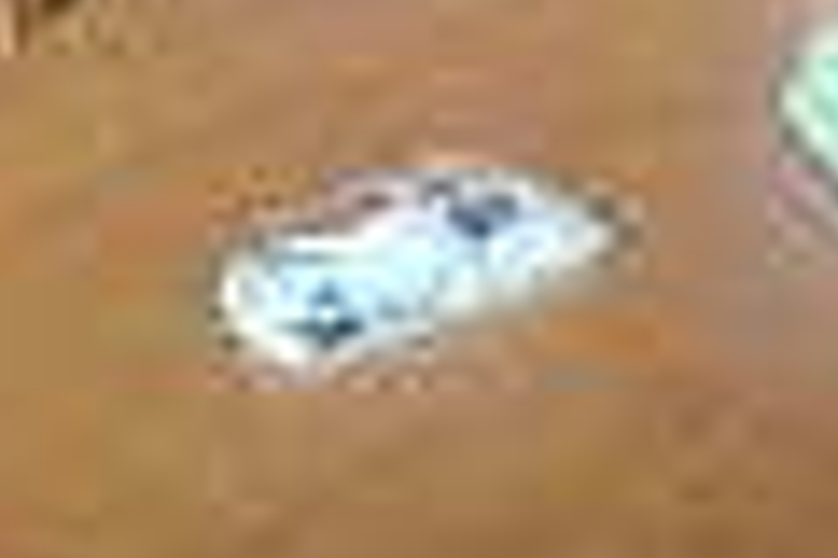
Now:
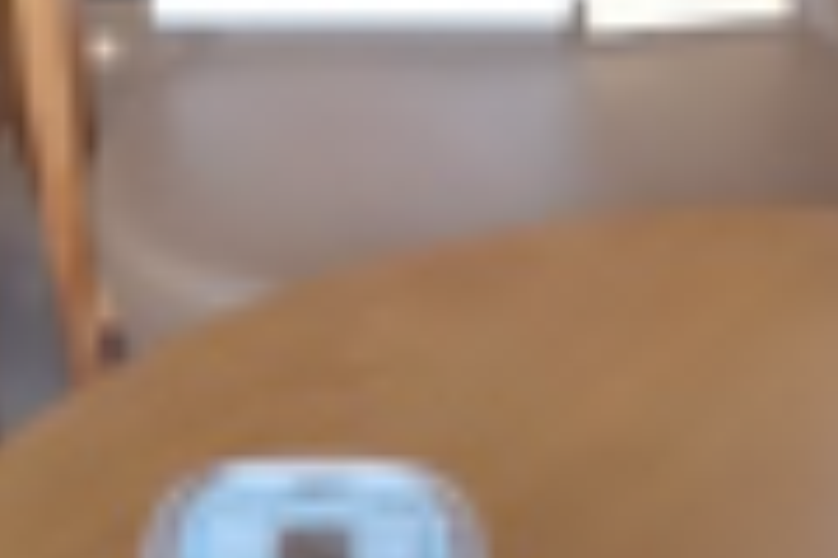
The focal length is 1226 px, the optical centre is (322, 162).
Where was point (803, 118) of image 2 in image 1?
out of view
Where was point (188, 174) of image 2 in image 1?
out of view
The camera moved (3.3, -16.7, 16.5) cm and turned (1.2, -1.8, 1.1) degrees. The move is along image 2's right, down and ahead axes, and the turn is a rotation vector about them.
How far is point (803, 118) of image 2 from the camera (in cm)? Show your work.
Same point in image 1: out of view, so can't triangulate
Depth by eye ~ 73.1 cm
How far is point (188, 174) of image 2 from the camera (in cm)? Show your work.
Same point in image 1: out of view, so can't triangulate
Depth by eye ~ 71.6 cm
